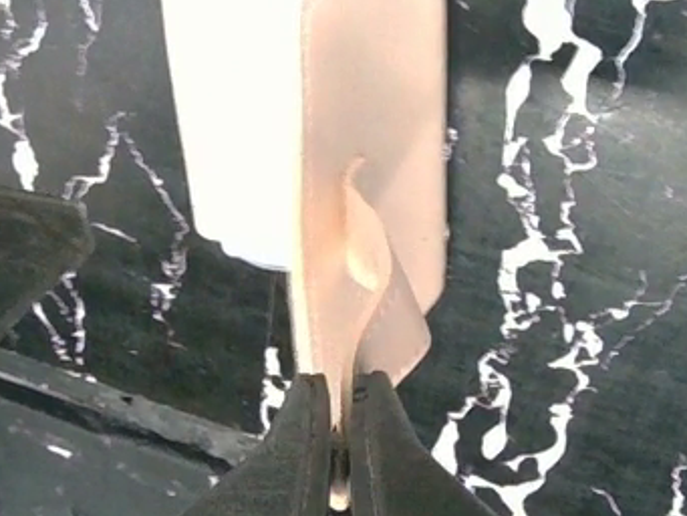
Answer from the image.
If I'm looking through this camera, how far away is pixel (270, 248)? Reply in plain English.
Pixel (270, 248) lies at roughly 26.3 centimeters from the camera.
Guess how far pixel (490, 176) is from the lens. Reply in plain English.
The distance between the lens and pixel (490, 176) is 24.2 centimeters.
Is distance camera to pixel (669, 369) smaller than 40 centimeters? True or false?
true
What depth would a depth sensor at the camera report for pixel (434, 490)? Reply in plain English.
From the lens, pixel (434, 490) is about 9.2 centimeters away.
For this image, determine the depth of pixel (146, 166). Reply in plain English.
Pixel (146, 166) is at a depth of 28.2 centimeters.
Tell me the distance from the camera to pixel (133, 474). Reply in plain English.
From where the picture was taken, pixel (133, 474) is about 37.0 centimeters away.
Estimate the camera's range to pixel (581, 192). Reply in plain English.
Looking through the camera, pixel (581, 192) is about 23.5 centimeters away.
